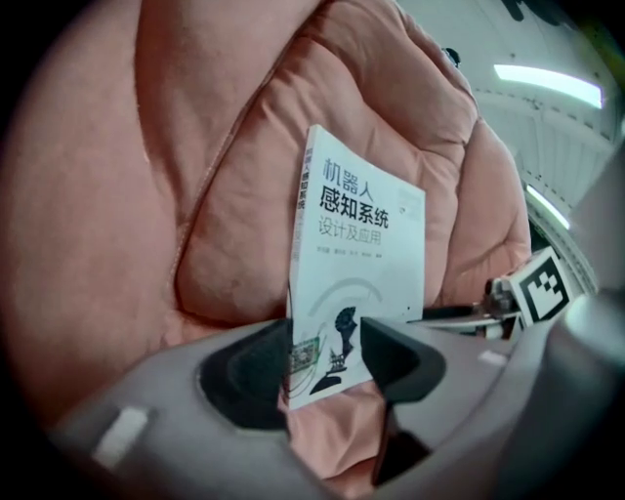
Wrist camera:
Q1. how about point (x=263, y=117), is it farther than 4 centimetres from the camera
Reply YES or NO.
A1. YES.

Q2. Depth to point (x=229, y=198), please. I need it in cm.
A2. ~8.9 centimetres.

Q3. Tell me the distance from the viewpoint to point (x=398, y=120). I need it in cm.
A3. ~14.4 centimetres.

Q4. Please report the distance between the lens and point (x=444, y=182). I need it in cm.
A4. ~18.4 centimetres.

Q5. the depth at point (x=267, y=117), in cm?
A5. ~8.5 centimetres.

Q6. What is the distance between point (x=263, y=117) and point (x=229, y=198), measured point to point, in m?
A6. ~0.067 metres.

